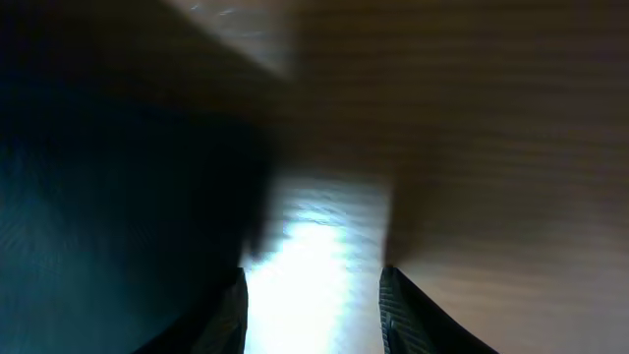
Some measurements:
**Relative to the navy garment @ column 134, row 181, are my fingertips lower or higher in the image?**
lower

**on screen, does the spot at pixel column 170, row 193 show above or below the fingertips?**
above

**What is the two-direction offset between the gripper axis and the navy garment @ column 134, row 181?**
left 5.1 centimetres; up 3.2 centimetres

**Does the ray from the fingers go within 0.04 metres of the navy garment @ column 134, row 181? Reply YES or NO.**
NO

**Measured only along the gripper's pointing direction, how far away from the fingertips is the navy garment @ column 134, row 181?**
1.0 centimetres

